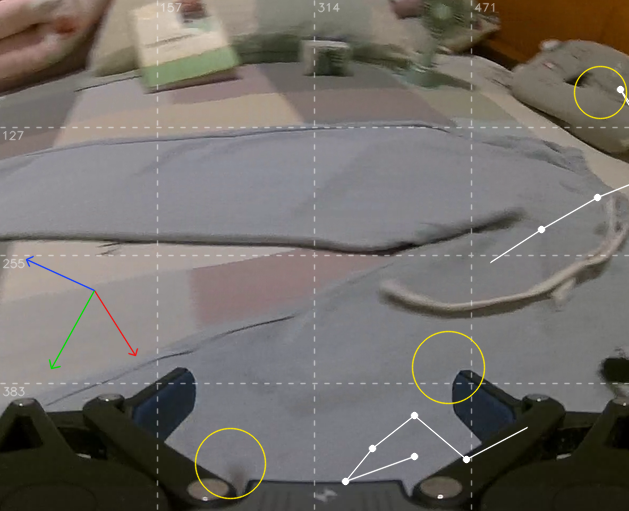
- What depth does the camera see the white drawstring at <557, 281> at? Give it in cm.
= 30.3
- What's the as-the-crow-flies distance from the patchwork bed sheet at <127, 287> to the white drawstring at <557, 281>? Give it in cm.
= 36.1
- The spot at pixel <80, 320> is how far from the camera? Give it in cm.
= 25.5
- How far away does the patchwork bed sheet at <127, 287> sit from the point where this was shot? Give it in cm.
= 28.4
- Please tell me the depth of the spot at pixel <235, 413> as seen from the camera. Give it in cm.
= 21.4
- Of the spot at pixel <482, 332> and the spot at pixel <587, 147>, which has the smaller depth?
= spot at pixel <482, 332>
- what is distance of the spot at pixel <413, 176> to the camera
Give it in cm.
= 43.3
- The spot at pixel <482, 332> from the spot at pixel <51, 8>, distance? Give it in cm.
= 97.5
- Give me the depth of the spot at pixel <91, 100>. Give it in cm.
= 58.2
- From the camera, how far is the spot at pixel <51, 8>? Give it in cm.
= 59.1
